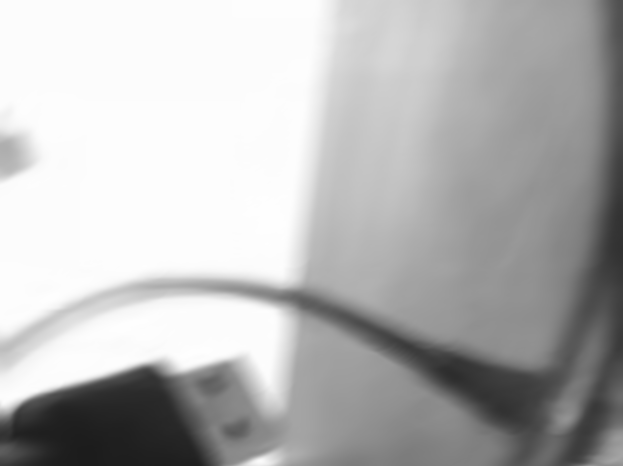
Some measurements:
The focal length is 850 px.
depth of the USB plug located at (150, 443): 10 centimeters
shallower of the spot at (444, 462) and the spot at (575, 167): the spot at (575, 167)
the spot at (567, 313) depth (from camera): 35 centimeters
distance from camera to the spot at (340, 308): 65 centimeters
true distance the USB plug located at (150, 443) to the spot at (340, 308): 55 centimeters
